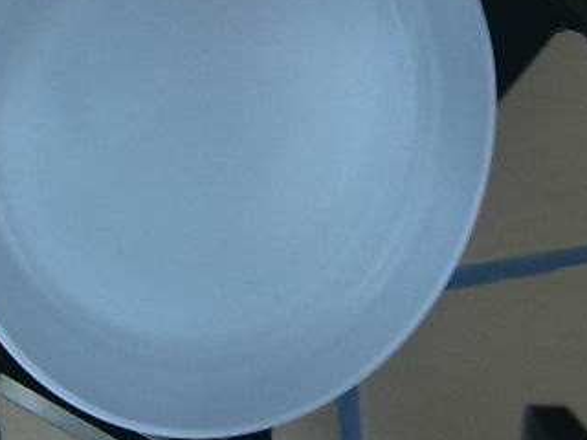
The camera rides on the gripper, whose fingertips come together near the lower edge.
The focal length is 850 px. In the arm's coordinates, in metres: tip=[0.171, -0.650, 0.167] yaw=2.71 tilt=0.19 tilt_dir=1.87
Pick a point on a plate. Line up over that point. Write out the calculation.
Plate: at (213, 127)
Going straight down, the gripper lands at: (170, 175)
Offset right in the picture ≈ 0.017 m
Offset up in the picture ≈ 0.018 m
Picture right, in the arm's axes = (cos(yaw), sin(yaw)) = (cos(2.71), sin(2.71)) = (-0.908, 0.418)
Picture up, in the arm's axes = (-sin(yaw), cos(yaw)) = (-0.418, -0.908)
Move = offset right * picture right + offset up * picture up = 0.017 * (-0.908, 0.418) + 0.018 * (-0.418, -0.908) = (-0.023, -0.009) m
Goal = tip + move = (0.171, -0.650) + (-0.023, -0.009) = (0.148, -0.659) m
Length of the move = sqrt((-0.023)^2 + (-0.009)^2) = 0.025 m
Lined up before moving (within 0.02 m)? 0.025 >= 0.02, so no
